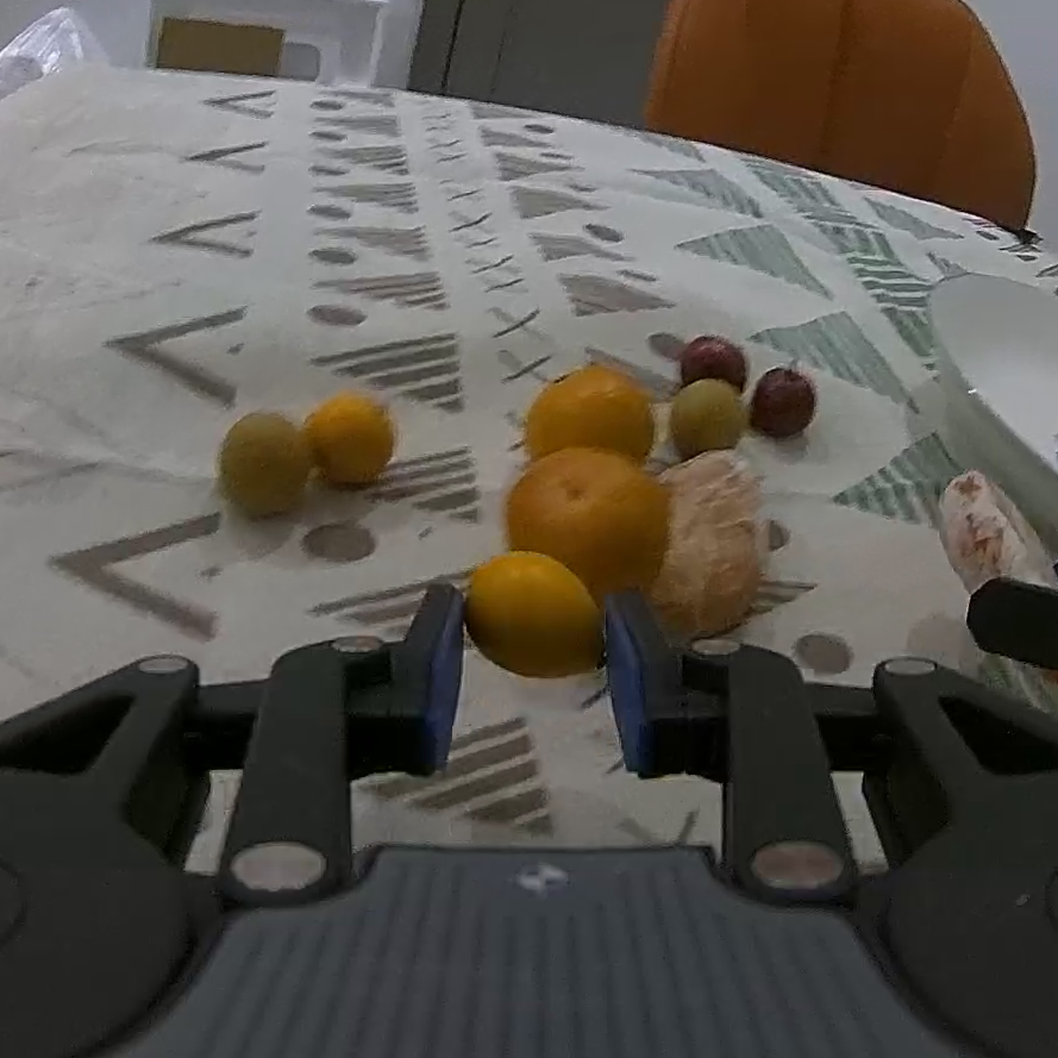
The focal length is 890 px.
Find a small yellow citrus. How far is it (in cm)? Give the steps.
Pixel: (533, 615)
Edges: (531, 552), (537, 678)
Apparent size = sqrt((537 - 531)^2 + (678 - 552)^2) = 126 px
Real size: about 2.2 cm
Distance = focal length * real size / apparent size = 890 * 2.2 / 126 = 15.5 cm
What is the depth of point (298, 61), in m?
1.585
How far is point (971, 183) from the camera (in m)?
0.851
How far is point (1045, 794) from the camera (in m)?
0.062
